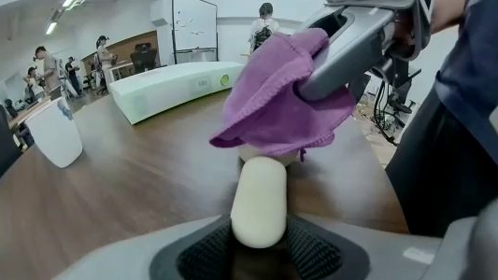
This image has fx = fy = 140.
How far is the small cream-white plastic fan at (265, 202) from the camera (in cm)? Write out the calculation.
Actual span ≈ 4.0 cm
Edges: (233, 202), (286, 202)
Apparent span = 286 − 233 = 53 px
Distance from the camera = focal length × actual span ÷ apparent span = 140 × 4.0 ÷ 53 = 10.6 cm
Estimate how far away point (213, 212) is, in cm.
11.3
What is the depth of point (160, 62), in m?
2.847
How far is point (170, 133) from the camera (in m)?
0.197
